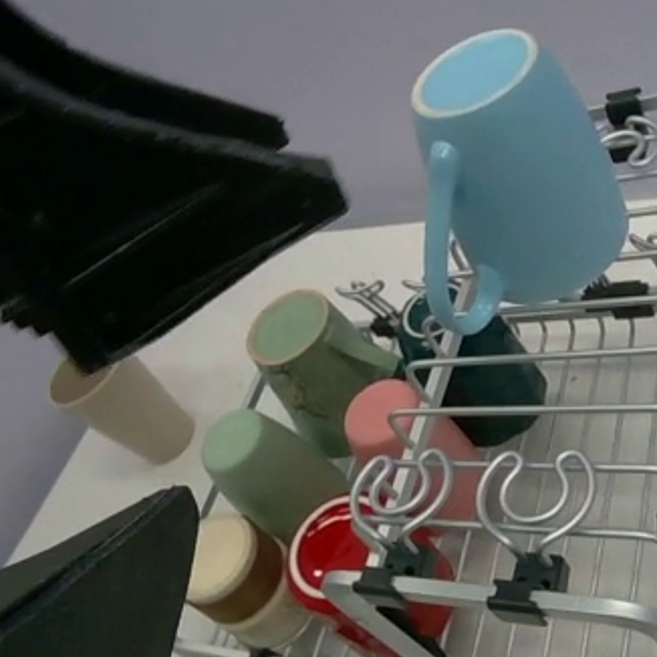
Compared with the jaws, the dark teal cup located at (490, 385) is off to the right.
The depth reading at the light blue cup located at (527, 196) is 33.2 cm.
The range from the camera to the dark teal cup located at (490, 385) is 54.5 cm.
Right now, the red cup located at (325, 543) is 35.7 cm from the gripper tips.
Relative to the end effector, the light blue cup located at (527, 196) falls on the right.
